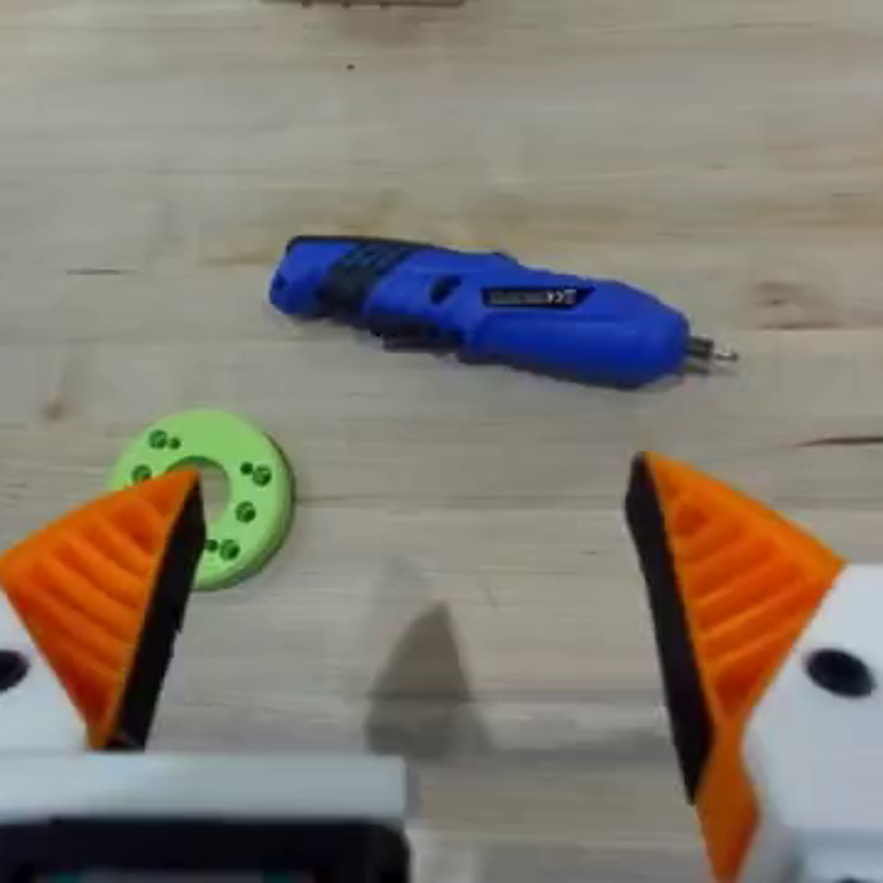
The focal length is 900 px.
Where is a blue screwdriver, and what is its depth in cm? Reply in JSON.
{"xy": [469, 305], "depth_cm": 42.5}
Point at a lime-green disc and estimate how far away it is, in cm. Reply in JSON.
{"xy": [197, 437], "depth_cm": 44.2}
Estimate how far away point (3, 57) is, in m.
0.572
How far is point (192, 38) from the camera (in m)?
0.556
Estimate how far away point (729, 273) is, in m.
0.458
